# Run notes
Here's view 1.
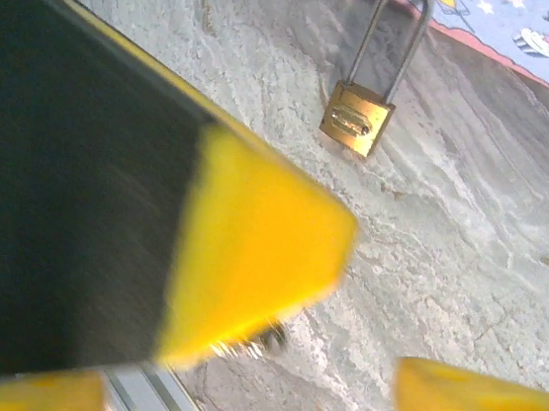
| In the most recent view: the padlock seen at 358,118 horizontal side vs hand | right |
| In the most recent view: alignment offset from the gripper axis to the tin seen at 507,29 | 10 cm to the right and 8 cm up |
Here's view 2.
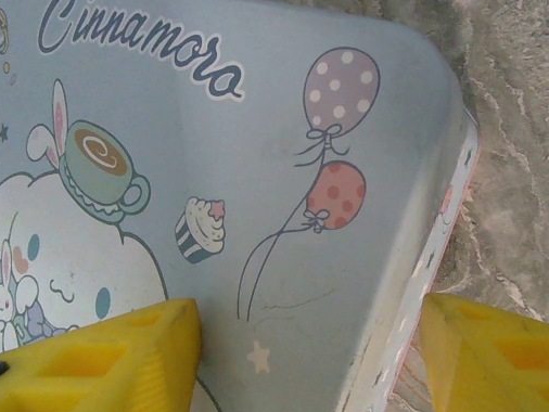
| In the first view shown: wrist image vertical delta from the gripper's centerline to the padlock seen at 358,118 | 4 cm up |
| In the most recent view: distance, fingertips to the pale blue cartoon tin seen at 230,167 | 4 cm |
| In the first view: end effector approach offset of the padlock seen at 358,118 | 12 cm |
